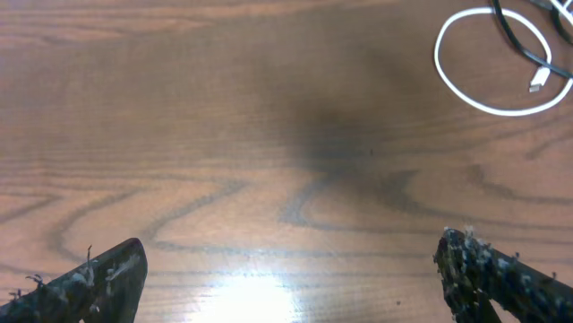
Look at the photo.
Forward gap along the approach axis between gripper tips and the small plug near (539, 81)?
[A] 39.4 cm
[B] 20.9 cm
B
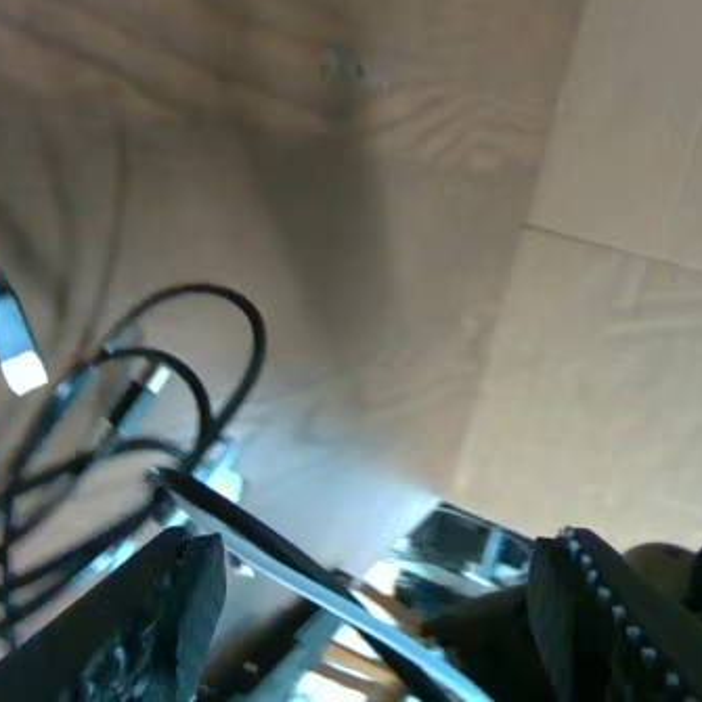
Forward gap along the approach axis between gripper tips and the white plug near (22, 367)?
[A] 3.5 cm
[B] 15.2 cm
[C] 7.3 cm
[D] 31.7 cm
B
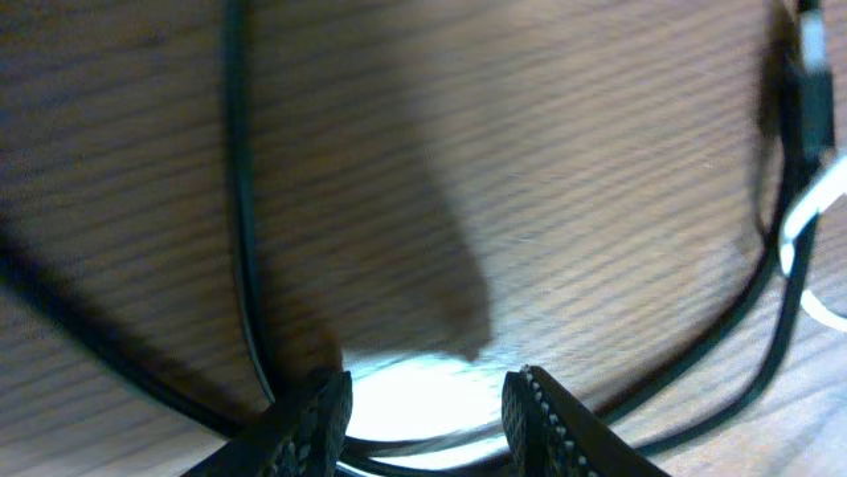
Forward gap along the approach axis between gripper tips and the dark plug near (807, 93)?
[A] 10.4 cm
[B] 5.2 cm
B
